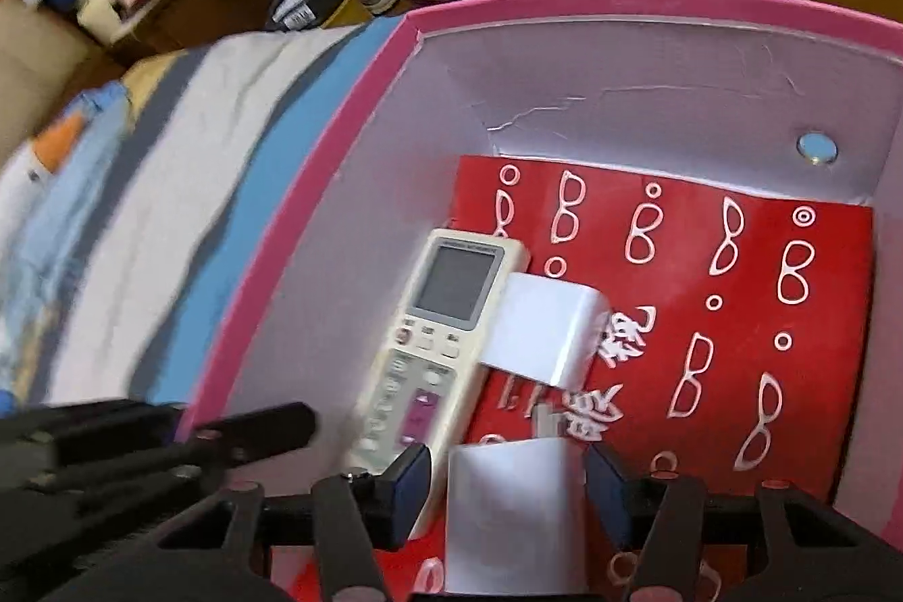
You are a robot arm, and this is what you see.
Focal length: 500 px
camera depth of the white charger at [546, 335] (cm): 19.1
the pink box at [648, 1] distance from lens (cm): 13.9
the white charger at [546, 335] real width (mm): 43
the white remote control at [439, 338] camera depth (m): 0.214
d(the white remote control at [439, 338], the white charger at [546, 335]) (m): 0.050
